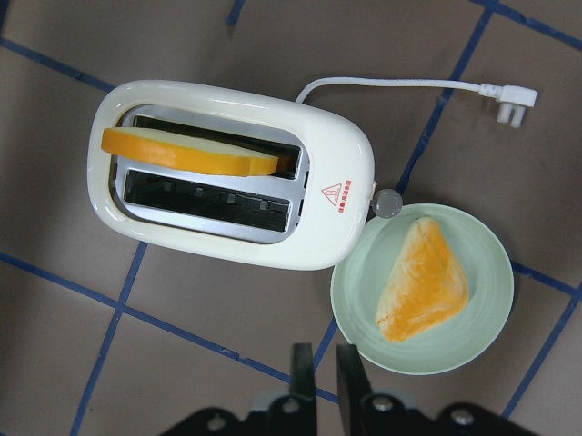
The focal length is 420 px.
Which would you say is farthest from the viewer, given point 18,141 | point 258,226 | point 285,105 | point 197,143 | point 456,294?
point 18,141

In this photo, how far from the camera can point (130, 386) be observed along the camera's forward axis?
0.527 m

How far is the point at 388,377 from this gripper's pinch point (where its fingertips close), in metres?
0.384

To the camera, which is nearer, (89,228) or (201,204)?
(201,204)

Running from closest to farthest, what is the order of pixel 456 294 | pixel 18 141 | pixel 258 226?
1. pixel 258 226
2. pixel 456 294
3. pixel 18 141

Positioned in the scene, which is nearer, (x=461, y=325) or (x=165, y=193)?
(x=165, y=193)

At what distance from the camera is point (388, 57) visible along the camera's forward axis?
443 mm

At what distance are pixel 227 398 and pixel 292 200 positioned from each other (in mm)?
323

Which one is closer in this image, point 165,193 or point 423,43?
point 165,193

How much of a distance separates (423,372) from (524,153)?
0.876 ft

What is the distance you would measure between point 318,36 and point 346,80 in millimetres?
54

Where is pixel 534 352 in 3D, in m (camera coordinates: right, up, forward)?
(0.279, -0.161, 0.490)

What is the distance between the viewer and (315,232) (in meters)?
0.321

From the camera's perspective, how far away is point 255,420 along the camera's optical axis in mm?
114

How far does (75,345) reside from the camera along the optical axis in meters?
0.522

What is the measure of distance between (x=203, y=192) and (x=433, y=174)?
25.1 centimetres

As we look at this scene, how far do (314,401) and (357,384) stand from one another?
1.6 cm

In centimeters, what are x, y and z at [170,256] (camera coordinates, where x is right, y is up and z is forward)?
(-14.8, -4.9, 49.5)

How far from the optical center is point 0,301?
51.8 cm

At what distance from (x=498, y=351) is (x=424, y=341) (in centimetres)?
9.0

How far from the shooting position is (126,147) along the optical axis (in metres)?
0.252

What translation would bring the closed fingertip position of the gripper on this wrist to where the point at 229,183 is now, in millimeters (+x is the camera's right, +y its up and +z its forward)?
(-62, 84, 163)

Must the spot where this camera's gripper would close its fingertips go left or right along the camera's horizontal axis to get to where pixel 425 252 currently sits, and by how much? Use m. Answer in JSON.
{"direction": "right", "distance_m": 0.123}

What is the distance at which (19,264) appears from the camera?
508 mm

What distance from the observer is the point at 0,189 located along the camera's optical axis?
1.618 feet

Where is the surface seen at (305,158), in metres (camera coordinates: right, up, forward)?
(0.007, 0.043, 0.315)

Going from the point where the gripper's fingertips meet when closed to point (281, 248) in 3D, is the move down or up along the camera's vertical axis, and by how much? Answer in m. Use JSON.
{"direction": "up", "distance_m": 0.034}
